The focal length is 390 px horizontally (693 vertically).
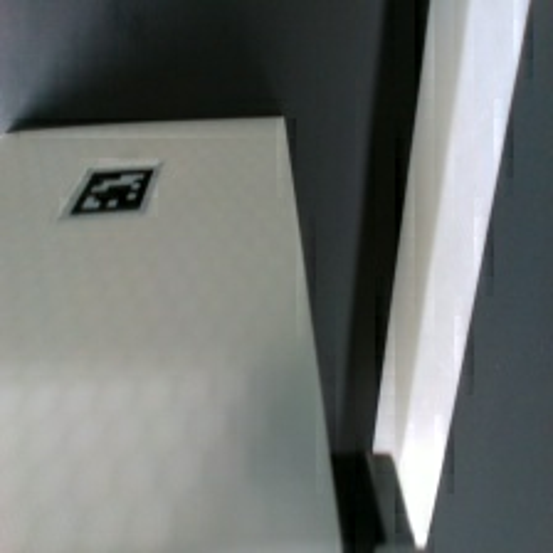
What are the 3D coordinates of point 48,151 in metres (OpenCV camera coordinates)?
(-0.077, -0.023, 0.130)

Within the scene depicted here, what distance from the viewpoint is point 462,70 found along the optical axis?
133 millimetres

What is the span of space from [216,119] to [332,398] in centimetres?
10.0

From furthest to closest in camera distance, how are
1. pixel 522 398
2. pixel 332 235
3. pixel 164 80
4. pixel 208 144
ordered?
pixel 522 398 → pixel 332 235 → pixel 164 80 → pixel 208 144

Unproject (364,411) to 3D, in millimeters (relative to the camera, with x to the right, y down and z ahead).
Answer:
(45, 42, 208)

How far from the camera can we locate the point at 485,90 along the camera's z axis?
135 mm

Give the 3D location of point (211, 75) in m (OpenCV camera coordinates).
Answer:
(-0.028, -0.045, 0.157)

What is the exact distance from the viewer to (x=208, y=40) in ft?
0.50

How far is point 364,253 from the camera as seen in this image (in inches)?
7.19

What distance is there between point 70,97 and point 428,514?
190 mm

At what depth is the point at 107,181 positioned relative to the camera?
0.387 ft

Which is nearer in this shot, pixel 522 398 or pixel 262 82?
pixel 262 82

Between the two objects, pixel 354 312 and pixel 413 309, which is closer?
pixel 413 309

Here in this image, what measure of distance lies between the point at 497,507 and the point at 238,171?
207mm

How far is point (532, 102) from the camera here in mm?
169

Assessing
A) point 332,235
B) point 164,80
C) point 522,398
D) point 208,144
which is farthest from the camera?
point 522,398

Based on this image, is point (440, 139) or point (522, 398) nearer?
point (440, 139)

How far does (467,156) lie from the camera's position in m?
0.14

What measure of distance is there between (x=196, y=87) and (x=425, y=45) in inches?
3.64

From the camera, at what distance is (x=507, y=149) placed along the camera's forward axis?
0.17m

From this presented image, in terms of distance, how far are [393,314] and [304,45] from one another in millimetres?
83

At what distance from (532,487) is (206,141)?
22.3 cm

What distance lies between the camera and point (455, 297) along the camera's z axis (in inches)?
6.16
